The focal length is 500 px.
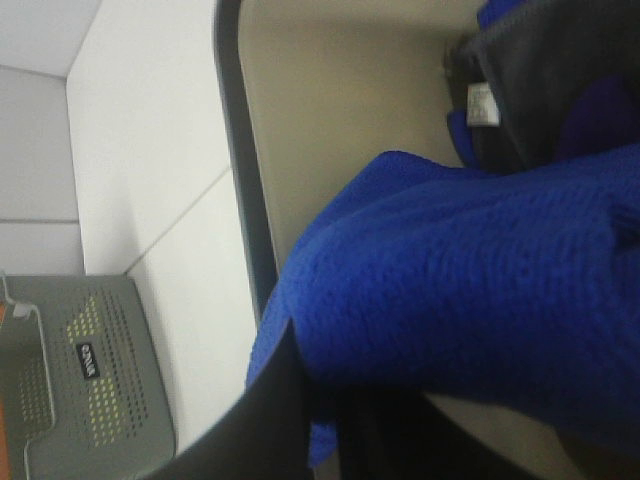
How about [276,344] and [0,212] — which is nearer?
[276,344]

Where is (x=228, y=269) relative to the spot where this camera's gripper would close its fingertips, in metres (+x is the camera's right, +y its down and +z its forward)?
(-0.105, 0.022, 0.450)

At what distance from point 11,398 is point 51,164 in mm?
471

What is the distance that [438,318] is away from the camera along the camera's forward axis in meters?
0.080

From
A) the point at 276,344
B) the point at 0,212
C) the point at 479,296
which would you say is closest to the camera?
the point at 479,296

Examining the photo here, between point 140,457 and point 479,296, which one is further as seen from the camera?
point 140,457

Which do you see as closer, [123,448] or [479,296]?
[479,296]

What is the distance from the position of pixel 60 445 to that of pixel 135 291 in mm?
228

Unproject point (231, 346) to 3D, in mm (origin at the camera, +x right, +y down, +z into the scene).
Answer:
(-100, 140, 566)

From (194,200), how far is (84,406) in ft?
0.988

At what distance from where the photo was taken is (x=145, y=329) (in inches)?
29.11

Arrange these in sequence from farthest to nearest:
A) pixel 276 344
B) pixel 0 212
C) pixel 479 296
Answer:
1. pixel 0 212
2. pixel 276 344
3. pixel 479 296

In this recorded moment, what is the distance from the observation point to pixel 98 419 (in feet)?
2.138

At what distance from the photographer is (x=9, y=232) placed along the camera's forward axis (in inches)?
36.99

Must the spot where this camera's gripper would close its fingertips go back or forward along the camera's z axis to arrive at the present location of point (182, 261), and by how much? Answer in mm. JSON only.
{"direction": "forward", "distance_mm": 534}

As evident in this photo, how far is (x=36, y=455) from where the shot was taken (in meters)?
0.601

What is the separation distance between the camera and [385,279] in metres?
0.085

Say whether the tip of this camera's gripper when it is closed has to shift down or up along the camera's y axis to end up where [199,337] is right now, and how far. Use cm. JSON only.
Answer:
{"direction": "down", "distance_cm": 11.1}

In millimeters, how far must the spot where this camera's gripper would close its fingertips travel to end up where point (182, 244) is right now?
564

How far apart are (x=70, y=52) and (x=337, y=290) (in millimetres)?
1158

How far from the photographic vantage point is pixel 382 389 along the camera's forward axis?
0.276 feet

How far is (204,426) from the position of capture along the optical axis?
2.010 feet

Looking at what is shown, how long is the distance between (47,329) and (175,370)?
0.176 metres

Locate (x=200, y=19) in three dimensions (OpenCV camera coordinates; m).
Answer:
(-0.148, -0.252, 0.625)

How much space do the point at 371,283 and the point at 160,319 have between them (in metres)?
0.674

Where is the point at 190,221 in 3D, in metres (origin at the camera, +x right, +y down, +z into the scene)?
(-0.166, -0.002, 0.640)

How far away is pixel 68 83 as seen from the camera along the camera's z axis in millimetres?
1054
